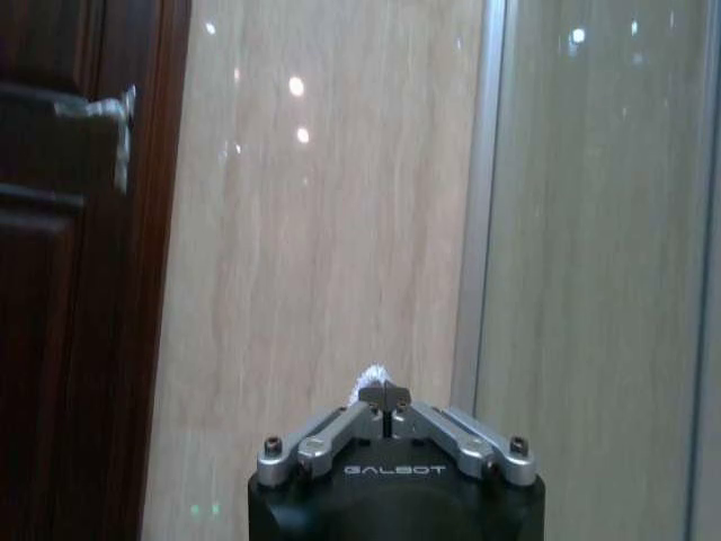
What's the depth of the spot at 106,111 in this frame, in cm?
66.8 centimeters
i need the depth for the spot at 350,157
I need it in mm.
638 millimeters
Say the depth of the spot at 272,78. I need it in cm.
62.2 centimeters
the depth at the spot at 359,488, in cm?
12.1 centimeters
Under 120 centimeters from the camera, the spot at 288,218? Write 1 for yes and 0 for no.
1
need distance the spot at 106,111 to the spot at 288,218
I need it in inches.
15.1 inches
